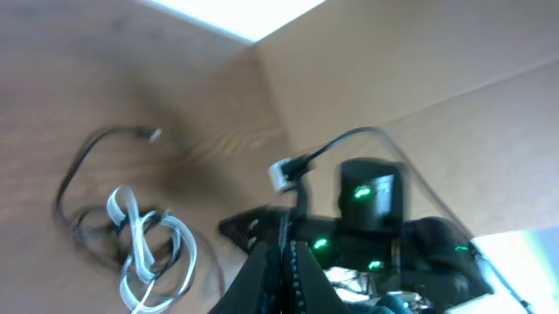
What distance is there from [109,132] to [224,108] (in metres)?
0.315

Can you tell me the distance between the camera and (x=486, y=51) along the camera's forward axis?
72.3cm

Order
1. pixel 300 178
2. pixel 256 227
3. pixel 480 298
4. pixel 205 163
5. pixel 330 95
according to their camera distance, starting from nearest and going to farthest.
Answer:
pixel 480 298
pixel 256 227
pixel 300 178
pixel 205 163
pixel 330 95

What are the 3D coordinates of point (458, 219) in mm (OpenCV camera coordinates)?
(518, 181, 822)

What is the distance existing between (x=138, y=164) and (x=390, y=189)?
367 mm

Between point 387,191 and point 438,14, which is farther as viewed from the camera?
point 438,14

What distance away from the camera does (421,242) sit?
27.6 cm

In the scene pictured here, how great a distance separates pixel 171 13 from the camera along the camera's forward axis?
622 millimetres

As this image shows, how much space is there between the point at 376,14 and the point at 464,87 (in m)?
0.316

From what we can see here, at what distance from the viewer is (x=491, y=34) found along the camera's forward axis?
2.336 ft

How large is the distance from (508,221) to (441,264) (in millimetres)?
714

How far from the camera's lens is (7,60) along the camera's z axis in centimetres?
32.6

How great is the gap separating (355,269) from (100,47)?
0.482 m

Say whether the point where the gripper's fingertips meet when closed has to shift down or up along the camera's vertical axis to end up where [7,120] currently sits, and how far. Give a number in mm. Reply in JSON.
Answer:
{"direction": "up", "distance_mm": 74}

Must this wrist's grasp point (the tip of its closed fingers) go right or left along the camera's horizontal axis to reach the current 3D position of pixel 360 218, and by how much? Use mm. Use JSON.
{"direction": "right", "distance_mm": 75}

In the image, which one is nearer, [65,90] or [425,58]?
[65,90]

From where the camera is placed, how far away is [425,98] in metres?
0.799

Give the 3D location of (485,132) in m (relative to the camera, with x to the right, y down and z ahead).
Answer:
(0.549, -0.068, 0.758)

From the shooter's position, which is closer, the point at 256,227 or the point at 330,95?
the point at 256,227

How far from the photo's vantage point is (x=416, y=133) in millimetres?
827

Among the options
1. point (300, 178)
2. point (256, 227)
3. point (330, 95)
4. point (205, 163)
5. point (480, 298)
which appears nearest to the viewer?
point (480, 298)

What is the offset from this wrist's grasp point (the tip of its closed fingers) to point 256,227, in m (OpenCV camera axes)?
(-0.028, 0.046, 0.228)

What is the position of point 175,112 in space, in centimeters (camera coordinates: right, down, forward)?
(-20.2, -8.7, 54.2)

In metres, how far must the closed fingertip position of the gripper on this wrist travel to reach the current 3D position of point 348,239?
0.215

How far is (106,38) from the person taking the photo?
45.4 cm

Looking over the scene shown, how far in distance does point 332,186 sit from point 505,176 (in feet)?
1.573

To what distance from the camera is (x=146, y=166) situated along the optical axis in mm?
448
